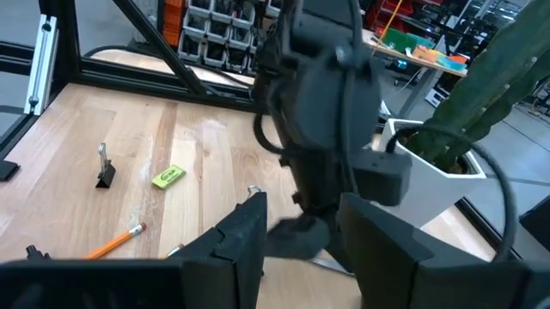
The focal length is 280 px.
Would the small black clip at (107, 172) remain out ahead of the end effector after it moves 100 millimetres forward?
Yep

hmm, the small black clip at (107, 172)... left of my hand or right? Use a full sentence.
Relative to the gripper, the small black clip at (107, 172) is on the left.

